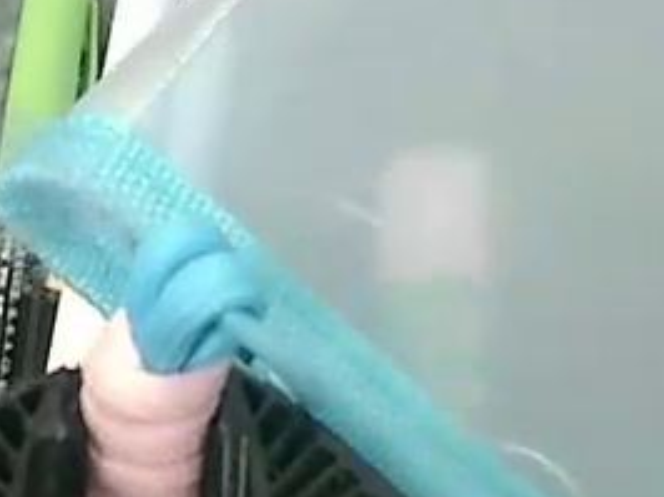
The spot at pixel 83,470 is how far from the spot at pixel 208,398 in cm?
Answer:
1.6
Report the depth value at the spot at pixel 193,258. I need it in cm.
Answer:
11.9
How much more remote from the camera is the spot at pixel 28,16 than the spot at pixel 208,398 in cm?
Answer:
9.4
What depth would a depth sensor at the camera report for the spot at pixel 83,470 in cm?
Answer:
12.3
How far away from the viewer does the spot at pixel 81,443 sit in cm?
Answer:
12.2
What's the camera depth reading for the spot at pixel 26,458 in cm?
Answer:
11.3
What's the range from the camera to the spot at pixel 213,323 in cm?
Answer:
12.0
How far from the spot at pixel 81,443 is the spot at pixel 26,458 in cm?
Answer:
1.0
